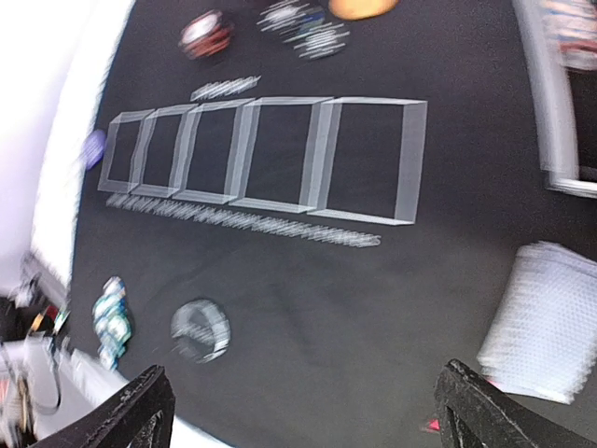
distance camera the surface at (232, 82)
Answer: ~296 mm
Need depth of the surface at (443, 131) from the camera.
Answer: ~214 mm
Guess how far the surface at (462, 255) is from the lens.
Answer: ~204 mm
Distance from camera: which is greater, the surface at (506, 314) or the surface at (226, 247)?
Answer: The surface at (226, 247)
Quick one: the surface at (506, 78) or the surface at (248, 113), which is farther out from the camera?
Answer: The surface at (248, 113)
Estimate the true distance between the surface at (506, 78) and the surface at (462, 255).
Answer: ~142 mm
